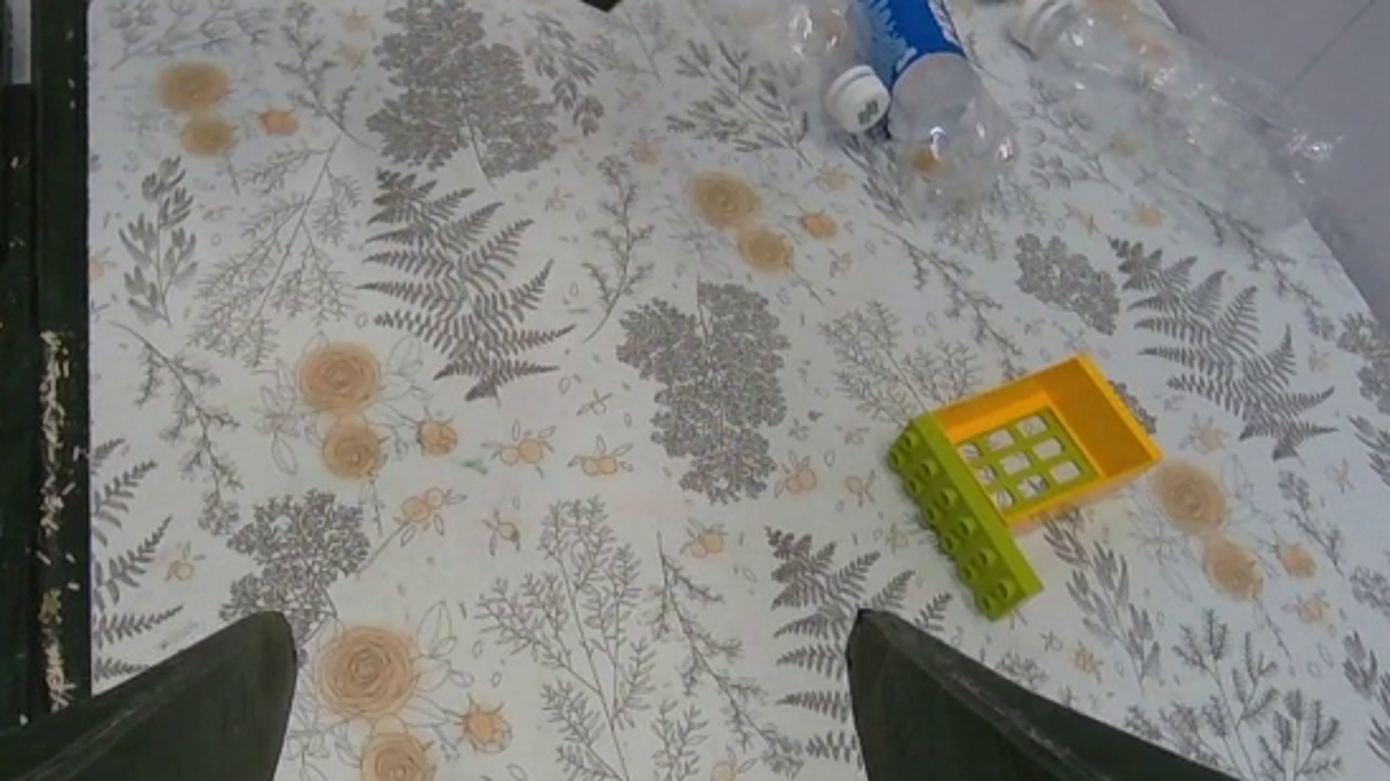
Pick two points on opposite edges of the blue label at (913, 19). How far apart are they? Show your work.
True span ≈ 4.4 cm
Edges: (867, 40), (943, 6)
Span in pixels = √((943 - 867)² + (40 - 6)²) = 83 px
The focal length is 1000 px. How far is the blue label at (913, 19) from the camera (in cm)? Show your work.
Depth = focal length × true span / span in pixels = 1000 × 4.4 / 83 = 53.0 cm
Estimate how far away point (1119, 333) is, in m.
0.544
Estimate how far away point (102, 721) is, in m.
0.099
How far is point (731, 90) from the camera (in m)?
0.599
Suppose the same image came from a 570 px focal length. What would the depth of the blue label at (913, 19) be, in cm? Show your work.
Depth = focal length × true span / span in pixels = 570 × 4.4 / 83 = 30.2 cm
